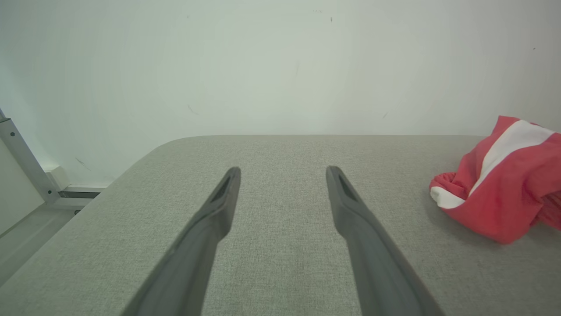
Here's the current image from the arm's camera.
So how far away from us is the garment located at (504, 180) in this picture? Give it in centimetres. I'd say 21.3 centimeters.
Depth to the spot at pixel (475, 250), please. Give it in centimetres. I'd estimate 21.8 centimeters.
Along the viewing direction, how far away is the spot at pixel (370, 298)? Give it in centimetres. The spot at pixel (370, 298) sits about 6.4 centimeters away.
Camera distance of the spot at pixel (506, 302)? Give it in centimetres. About 17.9 centimeters from the camera.
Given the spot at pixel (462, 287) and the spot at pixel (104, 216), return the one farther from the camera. I think the spot at pixel (104, 216).
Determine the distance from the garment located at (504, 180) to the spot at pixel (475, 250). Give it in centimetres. roughly 8.1 centimeters
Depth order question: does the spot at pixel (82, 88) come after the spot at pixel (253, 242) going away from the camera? yes
